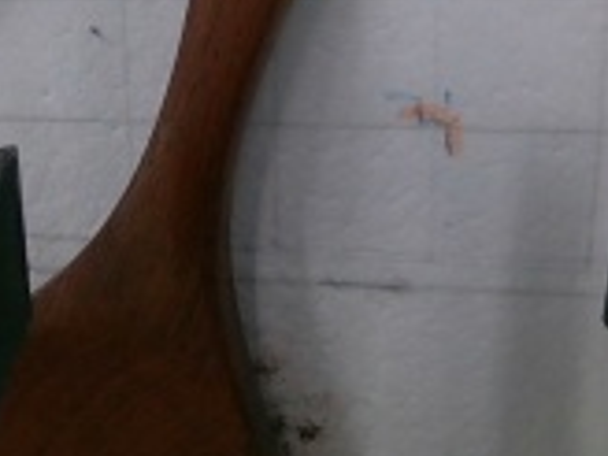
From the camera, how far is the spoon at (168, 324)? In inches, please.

4.8 inches

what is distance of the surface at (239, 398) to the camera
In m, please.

0.127 meters

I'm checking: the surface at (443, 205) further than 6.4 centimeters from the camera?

yes

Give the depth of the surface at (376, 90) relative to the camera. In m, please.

0.120 meters

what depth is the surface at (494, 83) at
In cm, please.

11.9 centimeters

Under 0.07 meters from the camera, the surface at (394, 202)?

no

